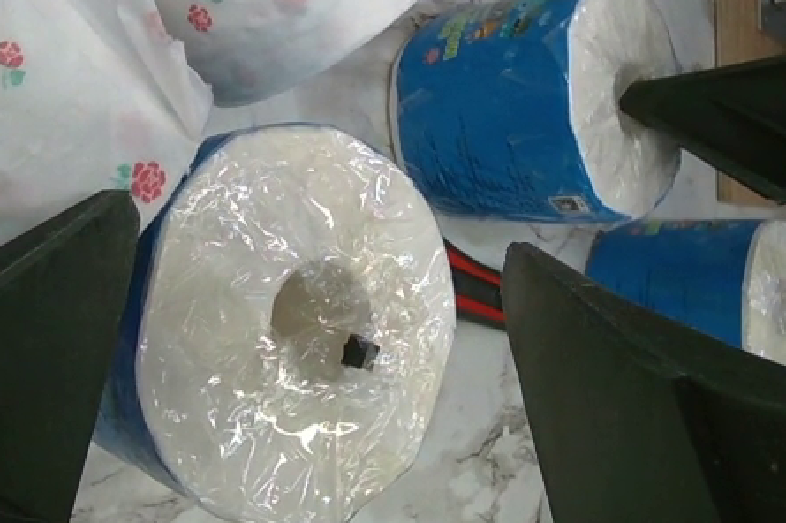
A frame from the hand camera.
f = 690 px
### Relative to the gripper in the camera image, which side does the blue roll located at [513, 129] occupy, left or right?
Right

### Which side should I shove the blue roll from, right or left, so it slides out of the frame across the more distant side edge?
Right

